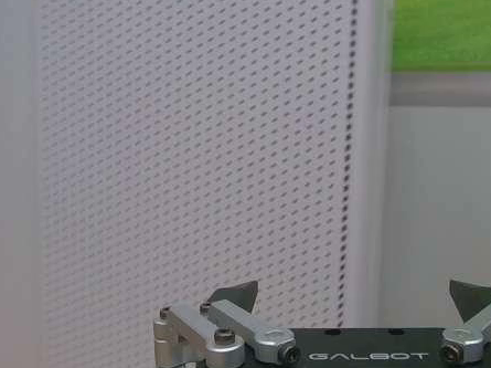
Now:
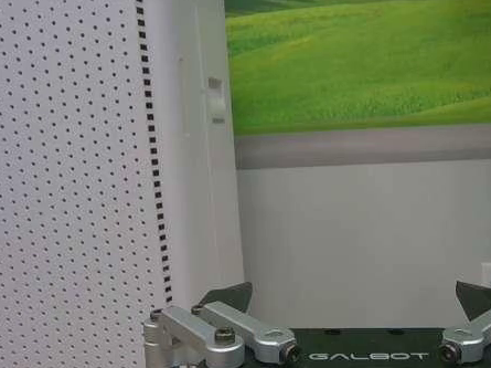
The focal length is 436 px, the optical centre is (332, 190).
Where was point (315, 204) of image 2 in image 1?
[444, 145]
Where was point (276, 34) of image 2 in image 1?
out of view
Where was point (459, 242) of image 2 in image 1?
out of view
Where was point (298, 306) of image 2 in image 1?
[415, 250]
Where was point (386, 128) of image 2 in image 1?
out of view
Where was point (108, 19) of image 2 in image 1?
out of view
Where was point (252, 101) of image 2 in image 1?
[393, 39]
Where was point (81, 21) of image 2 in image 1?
out of view
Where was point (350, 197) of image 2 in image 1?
[482, 140]
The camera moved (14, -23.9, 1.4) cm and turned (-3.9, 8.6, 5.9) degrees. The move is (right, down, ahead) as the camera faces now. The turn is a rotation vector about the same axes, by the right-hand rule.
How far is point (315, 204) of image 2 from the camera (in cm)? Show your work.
Same point in image 1: (444, 145)
Lens distortion: small
With the camera's turn undone = (444, 145) rotated by (3.9, -8.6, -5.9) degrees = (371, 108)
Disparity in y = 108 - 204 = -96 px
Pixels from centre = 108 - 190 = -82 px
Depth = (focal length * move down - pixels from centre * move ahead) / disparity = (436 * (-23.9) - (-82) * 1.4) / (-96) = (-10420.4 - (-114.8)) / (-96) = -10305.6 / (-96) = 107.4 cm
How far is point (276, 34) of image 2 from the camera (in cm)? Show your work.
Same point in image 1: out of view, so can't triangulate
Depth ~ 101.6 cm
